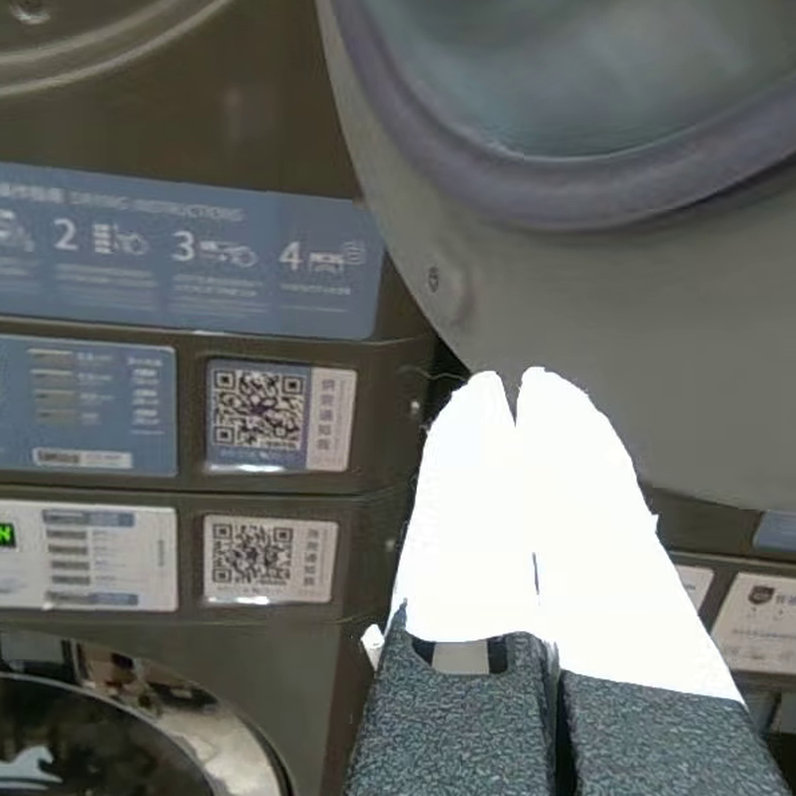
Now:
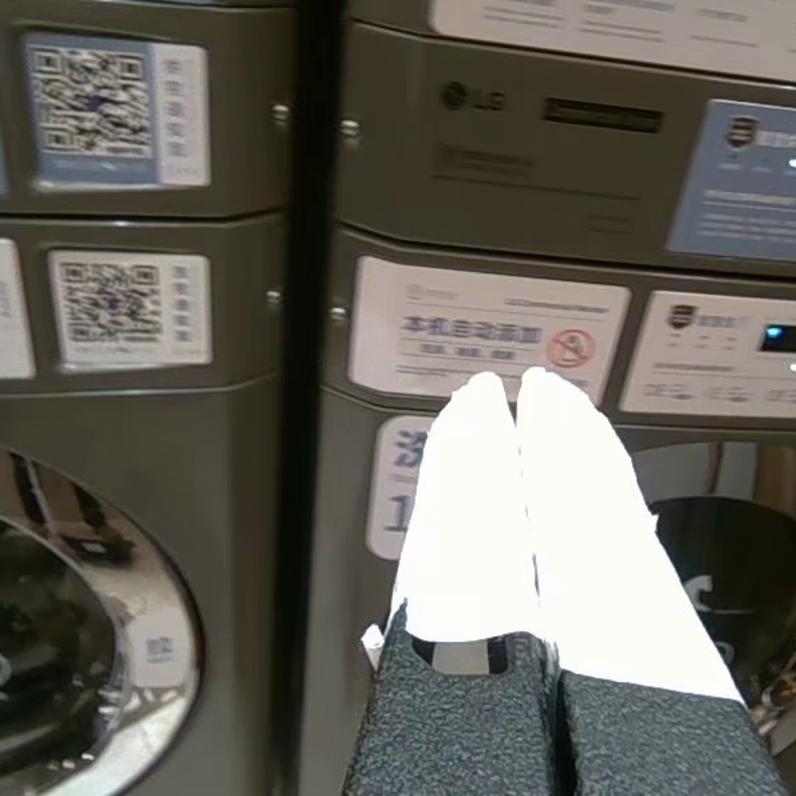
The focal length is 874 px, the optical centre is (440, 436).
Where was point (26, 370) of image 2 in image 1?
[171, 605]
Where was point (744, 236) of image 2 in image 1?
out of view
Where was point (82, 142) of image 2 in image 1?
[244, 438]
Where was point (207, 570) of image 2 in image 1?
[303, 760]
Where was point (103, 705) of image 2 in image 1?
out of view
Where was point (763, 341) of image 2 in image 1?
out of view
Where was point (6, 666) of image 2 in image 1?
out of view
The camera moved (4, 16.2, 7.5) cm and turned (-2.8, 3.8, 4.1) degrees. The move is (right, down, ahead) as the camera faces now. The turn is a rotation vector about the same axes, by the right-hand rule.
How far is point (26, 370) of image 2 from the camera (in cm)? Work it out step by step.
Match in image 1: (171, 605)
Lens distortion: small
Corrected for the turn = (171, 605) rotated by (2.8, -3.8, -4.1) degrees = (120, 585)
Shift in y = 585 − 370 = 215 px
Pixels from centre = 585 − 436 = 149 px
Depth = (focal length × move down − pixels from centre × move ahead) / shift = (874 × 16.2 − 149 × 7.5) / 215 = (14158.8 − 1117.5) / 215 = 13041.3 / 215 = 60.7 cm
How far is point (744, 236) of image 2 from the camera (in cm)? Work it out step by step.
Match in image 1: out of view, so can't triangulate
Estimated depth ≈ 60.3 cm
